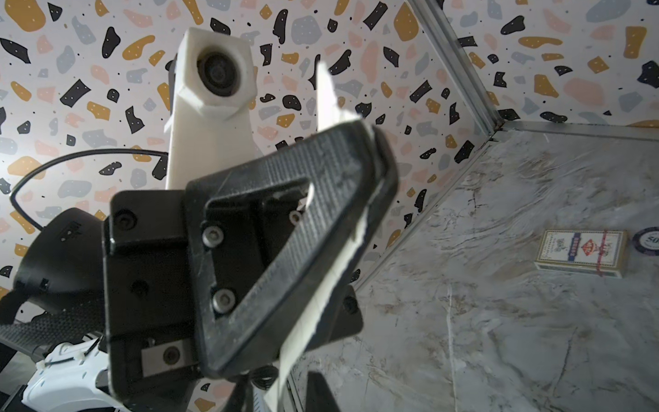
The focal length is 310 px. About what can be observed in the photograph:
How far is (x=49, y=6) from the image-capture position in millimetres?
458

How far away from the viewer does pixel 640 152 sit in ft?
1.79

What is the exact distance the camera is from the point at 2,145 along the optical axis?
0.47 meters

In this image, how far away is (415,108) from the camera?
29.59 inches

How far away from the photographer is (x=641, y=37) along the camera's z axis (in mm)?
495

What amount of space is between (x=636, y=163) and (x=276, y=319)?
0.65 m

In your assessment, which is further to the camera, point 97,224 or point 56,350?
point 56,350

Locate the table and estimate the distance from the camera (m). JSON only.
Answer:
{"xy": [560, 370], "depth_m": 0.424}

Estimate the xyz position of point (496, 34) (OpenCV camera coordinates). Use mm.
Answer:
(302, -296, 638)

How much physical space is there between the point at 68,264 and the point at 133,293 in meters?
0.08

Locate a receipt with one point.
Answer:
(324, 99)

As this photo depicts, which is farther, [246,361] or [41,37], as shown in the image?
[41,37]

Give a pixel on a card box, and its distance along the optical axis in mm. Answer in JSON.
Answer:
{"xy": [582, 254], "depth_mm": 479}

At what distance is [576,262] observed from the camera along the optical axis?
478 millimetres

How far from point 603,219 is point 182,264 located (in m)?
0.60

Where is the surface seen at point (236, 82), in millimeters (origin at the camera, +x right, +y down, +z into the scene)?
(-46, -55, 144)

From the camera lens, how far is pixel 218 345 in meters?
0.09

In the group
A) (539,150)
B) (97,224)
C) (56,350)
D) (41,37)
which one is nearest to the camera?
(97,224)

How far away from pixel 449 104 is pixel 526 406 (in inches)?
22.81

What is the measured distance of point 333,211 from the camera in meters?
0.07
